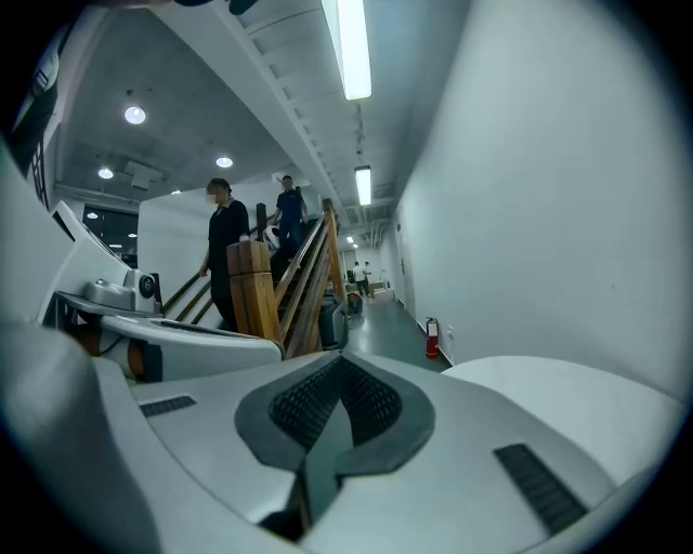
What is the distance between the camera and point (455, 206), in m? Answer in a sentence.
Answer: Seen from the camera, point (455, 206) lies at a depth of 1.008 m.
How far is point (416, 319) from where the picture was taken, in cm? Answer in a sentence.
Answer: The camera sees point (416, 319) at a depth of 261.7 cm.
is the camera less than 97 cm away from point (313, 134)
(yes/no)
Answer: No.
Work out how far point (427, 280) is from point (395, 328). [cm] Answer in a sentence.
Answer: Point (427, 280) and point (395, 328) sit about 111.6 cm from each other.
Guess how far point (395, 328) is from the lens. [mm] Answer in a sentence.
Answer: The estimated depth of point (395, 328) from the camera is 2632 mm.
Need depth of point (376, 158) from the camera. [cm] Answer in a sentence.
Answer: From the lens, point (376, 158) is about 202.5 cm away.
